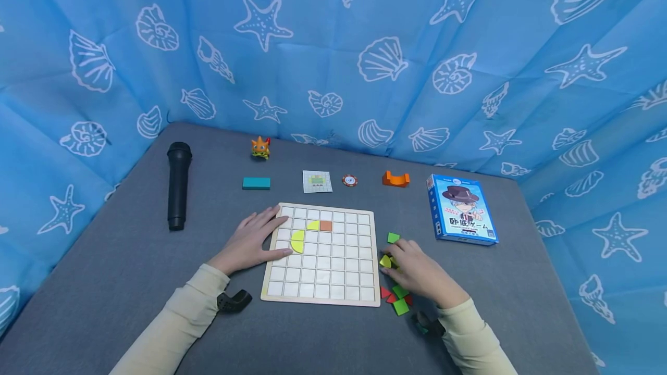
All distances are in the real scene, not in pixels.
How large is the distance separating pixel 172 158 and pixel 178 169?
3.7 centimetres

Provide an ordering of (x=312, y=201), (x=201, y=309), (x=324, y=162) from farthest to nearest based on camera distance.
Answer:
(x=324, y=162) > (x=312, y=201) > (x=201, y=309)

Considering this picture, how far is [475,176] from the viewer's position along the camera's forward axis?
0.713m

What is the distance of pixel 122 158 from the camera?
1.802ft

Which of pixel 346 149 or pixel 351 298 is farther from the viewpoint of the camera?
pixel 346 149

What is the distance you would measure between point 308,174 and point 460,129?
39.5cm

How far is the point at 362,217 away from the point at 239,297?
11.98 inches

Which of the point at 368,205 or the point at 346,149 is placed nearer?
the point at 368,205

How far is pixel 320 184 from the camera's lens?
24.30 inches

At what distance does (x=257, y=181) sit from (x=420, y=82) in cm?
42.8

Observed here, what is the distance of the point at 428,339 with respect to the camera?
44.3cm

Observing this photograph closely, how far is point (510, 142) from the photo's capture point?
0.616 m

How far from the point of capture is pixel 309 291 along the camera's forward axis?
1.530ft

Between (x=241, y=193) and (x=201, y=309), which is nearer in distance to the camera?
(x=201, y=309)

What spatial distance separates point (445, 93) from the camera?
52.1cm

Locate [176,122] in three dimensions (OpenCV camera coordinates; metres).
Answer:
(-0.432, -0.200, 0.700)

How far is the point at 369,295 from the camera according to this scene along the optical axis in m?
0.473

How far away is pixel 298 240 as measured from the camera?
518mm

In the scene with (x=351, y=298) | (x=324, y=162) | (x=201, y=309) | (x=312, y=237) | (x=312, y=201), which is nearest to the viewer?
(x=201, y=309)

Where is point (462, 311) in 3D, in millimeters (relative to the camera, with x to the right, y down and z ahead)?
(198, 207, 366)

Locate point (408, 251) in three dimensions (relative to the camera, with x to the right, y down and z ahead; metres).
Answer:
(0.149, 0.137, 0.465)

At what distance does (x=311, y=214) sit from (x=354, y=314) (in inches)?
9.32

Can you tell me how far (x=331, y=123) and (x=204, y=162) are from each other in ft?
1.108
